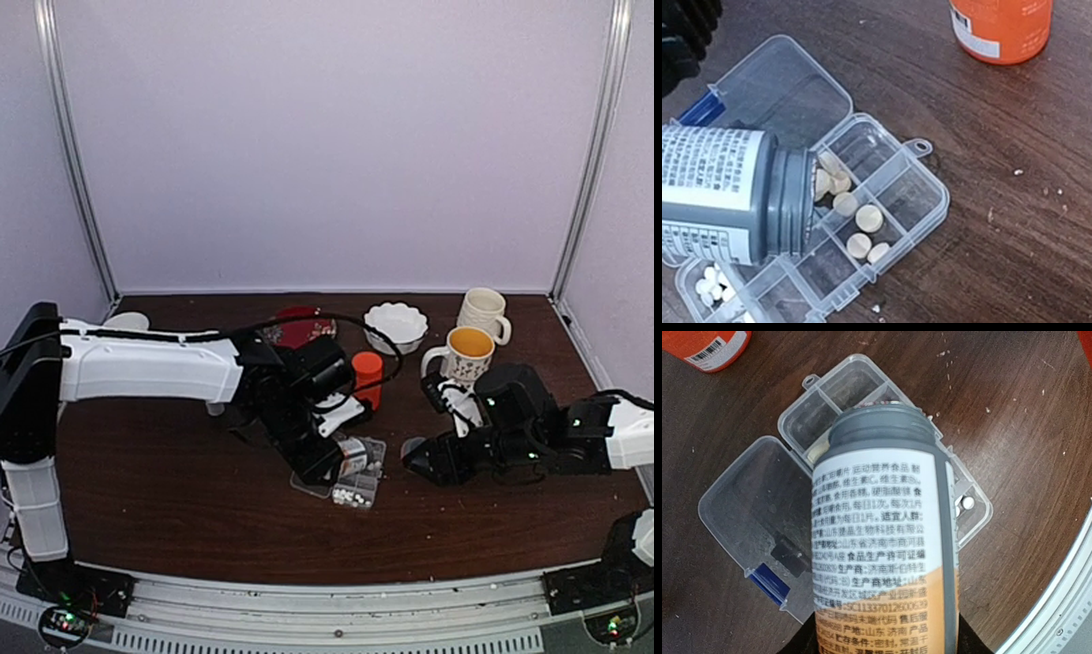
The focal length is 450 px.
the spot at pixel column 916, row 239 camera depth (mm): 193
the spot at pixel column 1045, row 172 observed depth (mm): 203
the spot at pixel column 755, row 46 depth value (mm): 279
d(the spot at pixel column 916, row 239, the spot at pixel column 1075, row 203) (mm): 76
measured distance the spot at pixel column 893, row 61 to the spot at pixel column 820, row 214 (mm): 96
